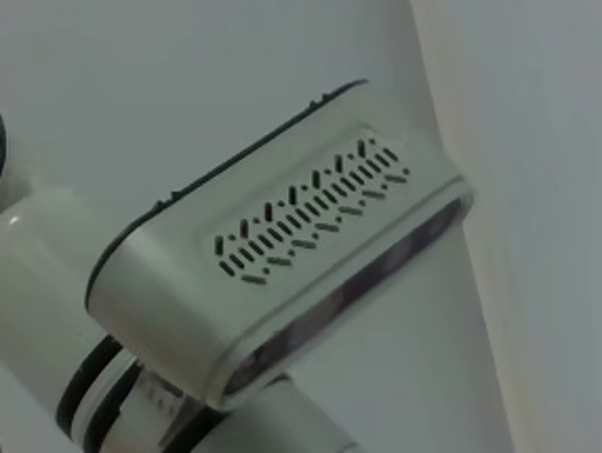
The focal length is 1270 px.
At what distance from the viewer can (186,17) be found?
87.4cm

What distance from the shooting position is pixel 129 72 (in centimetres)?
85.2

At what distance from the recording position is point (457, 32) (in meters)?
0.911

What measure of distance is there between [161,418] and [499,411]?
2.111 ft

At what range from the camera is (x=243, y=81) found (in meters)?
0.888

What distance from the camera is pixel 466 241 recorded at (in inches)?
37.38

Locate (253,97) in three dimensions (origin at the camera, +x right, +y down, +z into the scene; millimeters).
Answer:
(-33, -89, 890)

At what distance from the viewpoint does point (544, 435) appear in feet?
3.057

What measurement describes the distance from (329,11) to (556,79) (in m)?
0.174

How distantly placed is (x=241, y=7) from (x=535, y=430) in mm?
371

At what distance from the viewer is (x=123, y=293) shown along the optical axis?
0.994 feet

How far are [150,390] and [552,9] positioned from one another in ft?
1.838

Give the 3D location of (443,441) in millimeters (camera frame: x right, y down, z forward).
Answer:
(104, 157, 933)

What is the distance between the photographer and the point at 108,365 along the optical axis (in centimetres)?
34.6

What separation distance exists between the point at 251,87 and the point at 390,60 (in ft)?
0.370

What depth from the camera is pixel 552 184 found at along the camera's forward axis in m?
0.868

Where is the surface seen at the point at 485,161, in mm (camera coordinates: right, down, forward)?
(130, -46, 918)

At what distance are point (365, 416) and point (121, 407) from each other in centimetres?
57.7
